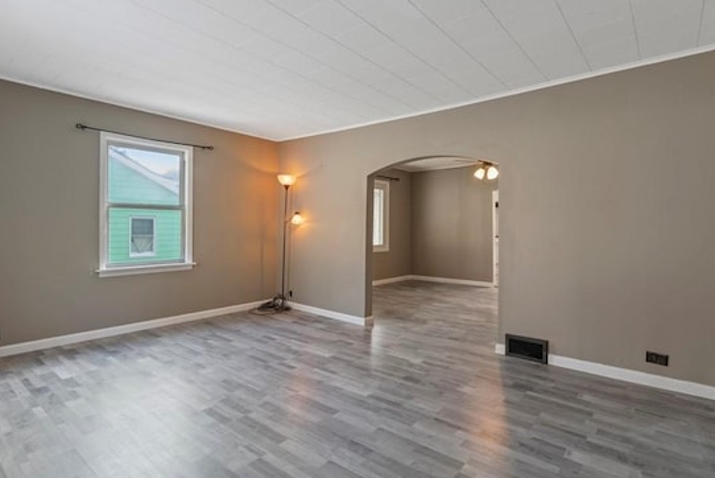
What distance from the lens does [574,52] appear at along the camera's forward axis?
118 inches

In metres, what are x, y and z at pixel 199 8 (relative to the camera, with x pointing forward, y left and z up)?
(2.36, 1.00, 1.46)

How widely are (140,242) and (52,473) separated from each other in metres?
3.17

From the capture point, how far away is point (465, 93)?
3899 mm

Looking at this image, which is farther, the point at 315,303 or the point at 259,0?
the point at 315,303

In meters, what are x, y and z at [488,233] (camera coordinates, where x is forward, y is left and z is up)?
(8.46, -2.86, 0.14)

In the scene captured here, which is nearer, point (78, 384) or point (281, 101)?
point (78, 384)

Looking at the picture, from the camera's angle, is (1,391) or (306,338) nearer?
(1,391)

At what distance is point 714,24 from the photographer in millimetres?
2592

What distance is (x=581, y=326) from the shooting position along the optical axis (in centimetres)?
356

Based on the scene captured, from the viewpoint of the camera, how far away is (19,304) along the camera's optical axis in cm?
379

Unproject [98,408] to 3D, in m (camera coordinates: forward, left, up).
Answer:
(2.73, 1.84, -1.20)

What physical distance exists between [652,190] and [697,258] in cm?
61

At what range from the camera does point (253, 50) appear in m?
2.95

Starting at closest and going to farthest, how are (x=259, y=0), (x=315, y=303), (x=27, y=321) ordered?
(x=259, y=0) < (x=27, y=321) < (x=315, y=303)

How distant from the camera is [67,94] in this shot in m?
4.02

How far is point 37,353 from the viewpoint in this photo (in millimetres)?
3814

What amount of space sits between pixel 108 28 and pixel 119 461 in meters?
2.79

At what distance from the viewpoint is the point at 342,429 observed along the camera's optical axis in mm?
2507

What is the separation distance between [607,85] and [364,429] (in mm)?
3454

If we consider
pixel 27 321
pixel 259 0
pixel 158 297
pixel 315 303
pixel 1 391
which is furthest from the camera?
pixel 315 303

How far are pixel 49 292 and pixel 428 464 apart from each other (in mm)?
4099

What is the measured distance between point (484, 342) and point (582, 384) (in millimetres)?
1245
